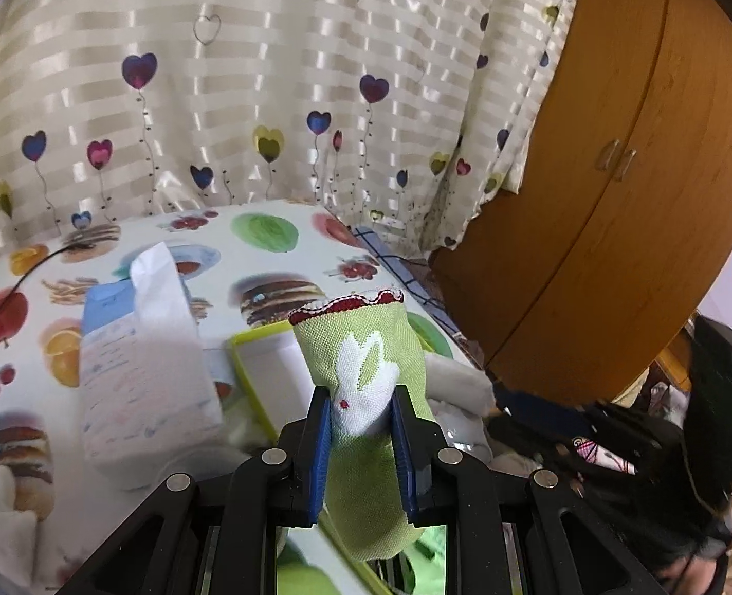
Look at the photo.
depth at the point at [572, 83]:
23 inches
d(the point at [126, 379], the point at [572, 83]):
42 inches
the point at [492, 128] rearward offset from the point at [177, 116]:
13 inches
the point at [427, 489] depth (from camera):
3 inches
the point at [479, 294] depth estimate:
40 inches
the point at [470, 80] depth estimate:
25 inches
